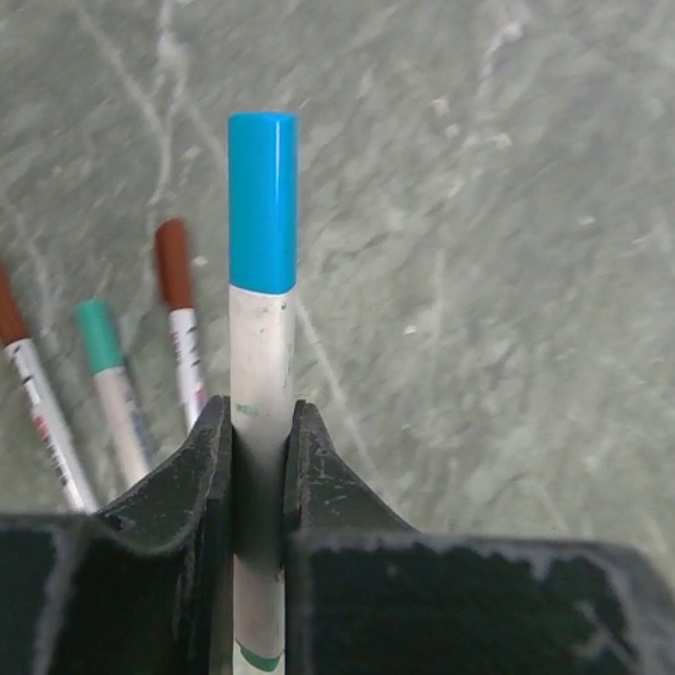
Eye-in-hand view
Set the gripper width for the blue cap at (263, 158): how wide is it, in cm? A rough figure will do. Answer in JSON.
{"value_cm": 1}
